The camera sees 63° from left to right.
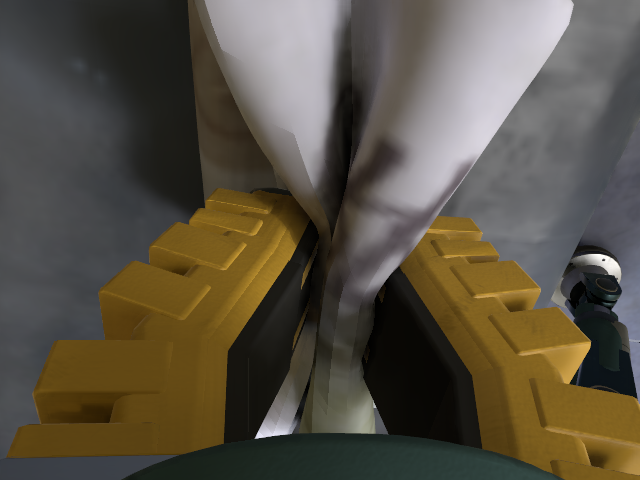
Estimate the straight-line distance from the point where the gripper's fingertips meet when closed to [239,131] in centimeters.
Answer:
4.0

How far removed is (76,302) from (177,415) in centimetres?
11.6

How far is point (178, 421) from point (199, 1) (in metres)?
0.062

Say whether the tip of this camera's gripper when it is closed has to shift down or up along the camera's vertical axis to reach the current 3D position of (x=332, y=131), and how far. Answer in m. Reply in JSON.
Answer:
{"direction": "up", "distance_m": 0.029}

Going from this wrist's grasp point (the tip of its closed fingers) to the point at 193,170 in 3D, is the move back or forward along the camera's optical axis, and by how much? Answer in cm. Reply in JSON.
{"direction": "forward", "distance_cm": 1.9}

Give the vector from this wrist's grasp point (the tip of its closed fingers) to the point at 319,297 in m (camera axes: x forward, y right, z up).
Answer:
(-0.004, -0.004, -0.004)

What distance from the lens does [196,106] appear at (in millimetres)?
122

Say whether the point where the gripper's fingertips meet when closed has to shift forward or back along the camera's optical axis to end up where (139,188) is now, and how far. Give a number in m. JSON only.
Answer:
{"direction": "forward", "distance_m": 0.022}

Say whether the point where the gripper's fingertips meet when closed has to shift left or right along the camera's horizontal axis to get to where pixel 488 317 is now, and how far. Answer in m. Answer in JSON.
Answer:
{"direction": "right", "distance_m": 0.025}

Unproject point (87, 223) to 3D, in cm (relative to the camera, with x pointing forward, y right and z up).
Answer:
(14.7, -6.5, 0.5)

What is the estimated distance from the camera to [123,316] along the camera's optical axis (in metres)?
0.081

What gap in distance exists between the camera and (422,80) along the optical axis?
79 mm

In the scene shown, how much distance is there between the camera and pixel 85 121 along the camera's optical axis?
13.0 cm

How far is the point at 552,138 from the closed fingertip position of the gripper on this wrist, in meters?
0.066

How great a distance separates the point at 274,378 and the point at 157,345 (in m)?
0.033

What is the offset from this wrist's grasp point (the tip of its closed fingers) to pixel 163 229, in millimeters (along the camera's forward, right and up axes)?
(30, -48, 12)

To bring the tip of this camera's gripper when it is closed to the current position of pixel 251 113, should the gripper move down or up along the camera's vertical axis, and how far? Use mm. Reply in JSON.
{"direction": "up", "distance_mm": 31}

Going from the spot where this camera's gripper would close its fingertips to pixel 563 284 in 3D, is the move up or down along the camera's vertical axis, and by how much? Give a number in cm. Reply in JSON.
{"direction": "down", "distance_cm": 4.9}

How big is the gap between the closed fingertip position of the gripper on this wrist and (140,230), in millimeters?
63

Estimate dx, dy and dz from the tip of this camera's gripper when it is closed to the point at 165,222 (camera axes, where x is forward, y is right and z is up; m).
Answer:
(0.028, -0.047, 0.014)
